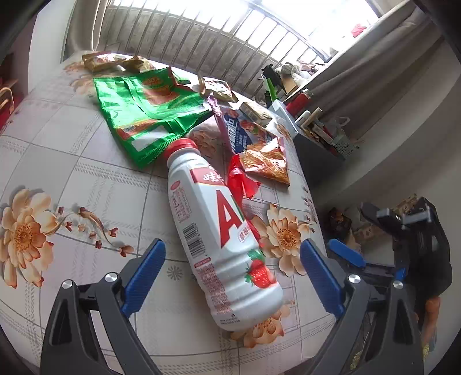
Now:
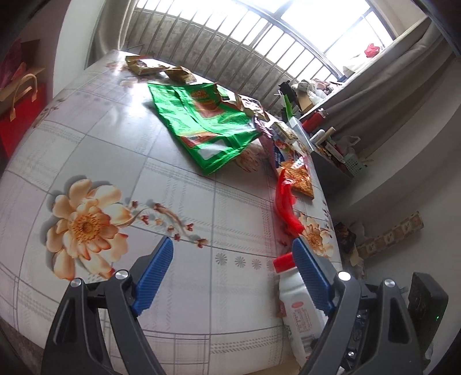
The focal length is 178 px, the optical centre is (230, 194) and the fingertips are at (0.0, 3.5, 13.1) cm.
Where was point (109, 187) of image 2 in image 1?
[41, 194]
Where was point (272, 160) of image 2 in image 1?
[228, 143]
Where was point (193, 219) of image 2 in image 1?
[118, 223]
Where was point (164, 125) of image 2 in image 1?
[104, 120]
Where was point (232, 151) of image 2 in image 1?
[172, 138]
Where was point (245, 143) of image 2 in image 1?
[190, 126]
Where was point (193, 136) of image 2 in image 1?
[130, 126]
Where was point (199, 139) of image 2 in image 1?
[136, 129]
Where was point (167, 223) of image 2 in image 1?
[89, 229]
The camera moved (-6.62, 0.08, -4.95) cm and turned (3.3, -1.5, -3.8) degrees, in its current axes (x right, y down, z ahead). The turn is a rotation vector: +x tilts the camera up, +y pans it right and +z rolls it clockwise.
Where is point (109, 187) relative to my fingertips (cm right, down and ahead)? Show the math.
Match in image 1: (41, 194)
Lens distortion: too large to triangulate
Depth by eye ≈ 16.0 cm
Right of the camera ≈ -13.2 cm
Down from the camera ≈ -0.8 cm
From the fingertips = (right, down, depth) - fingertips = (-13.2, -0.8, 16.0) - (0.0, 3.5, 13.1) = (-13.2, -4.3, 2.9) cm
Between the fingers? no
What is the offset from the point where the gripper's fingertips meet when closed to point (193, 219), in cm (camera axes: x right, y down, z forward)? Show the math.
Match in image 1: (118, 223)
Lens distortion: too large to triangulate
Depth by eye ≈ 19.8 cm
Right of the camera = (x - centre x) * depth / focal length = (193 - 230) * 19.8 / 178 = -4.1 cm
Down from the camera = (y - centre y) * depth / focal length = (219 - 194) * 19.8 / 178 = 2.8 cm
From the fingertips = (right, down, depth) - fingertips = (-4.1, 2.8, 19.8) - (0.0, 3.5, 13.1) = (-4.1, -0.7, 6.7) cm
Between the fingers? no
